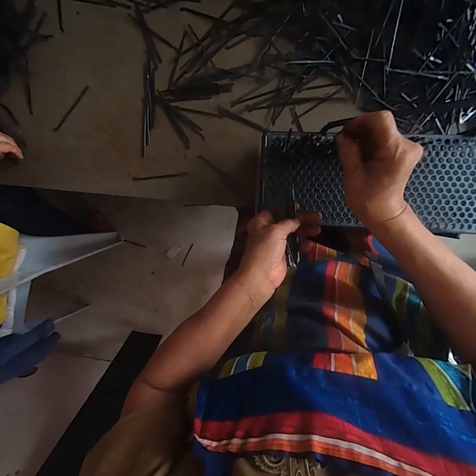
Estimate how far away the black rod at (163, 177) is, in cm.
49.1
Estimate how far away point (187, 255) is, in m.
1.04
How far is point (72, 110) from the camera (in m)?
0.48
